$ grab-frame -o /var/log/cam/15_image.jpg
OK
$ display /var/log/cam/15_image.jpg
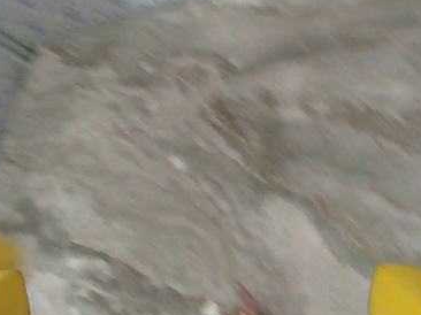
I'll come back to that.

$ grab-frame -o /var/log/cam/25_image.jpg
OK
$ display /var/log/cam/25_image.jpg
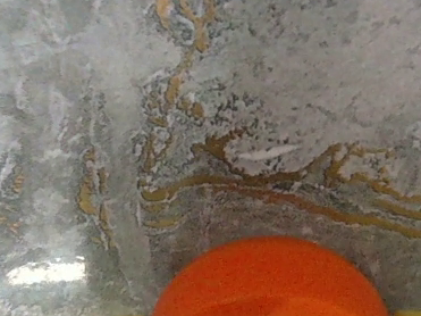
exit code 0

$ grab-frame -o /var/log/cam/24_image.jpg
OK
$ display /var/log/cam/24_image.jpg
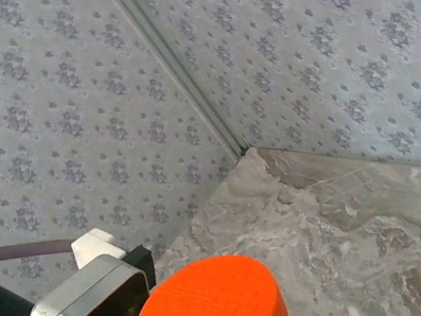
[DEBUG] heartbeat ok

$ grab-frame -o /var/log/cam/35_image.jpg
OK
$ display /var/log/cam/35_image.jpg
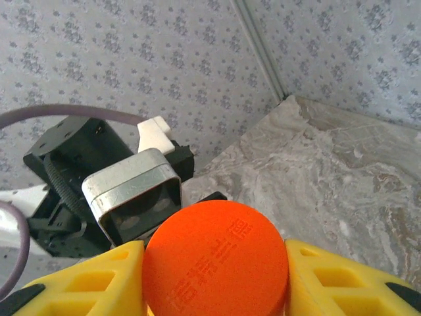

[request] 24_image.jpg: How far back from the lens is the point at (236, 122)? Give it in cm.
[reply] 93 centimetres
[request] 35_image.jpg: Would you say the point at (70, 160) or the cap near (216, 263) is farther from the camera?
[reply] The point at (70, 160)
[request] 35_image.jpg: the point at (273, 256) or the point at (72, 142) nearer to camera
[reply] The point at (273, 256)
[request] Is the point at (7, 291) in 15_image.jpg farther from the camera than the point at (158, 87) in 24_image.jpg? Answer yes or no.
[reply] No
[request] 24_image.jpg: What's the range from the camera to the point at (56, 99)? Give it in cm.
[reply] 77 centimetres
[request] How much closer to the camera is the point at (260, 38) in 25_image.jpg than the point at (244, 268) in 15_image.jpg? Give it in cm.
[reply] 38 centimetres
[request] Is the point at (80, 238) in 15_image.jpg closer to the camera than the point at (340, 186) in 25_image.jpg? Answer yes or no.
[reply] No
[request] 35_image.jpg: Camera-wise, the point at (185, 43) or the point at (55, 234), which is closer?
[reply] The point at (55, 234)
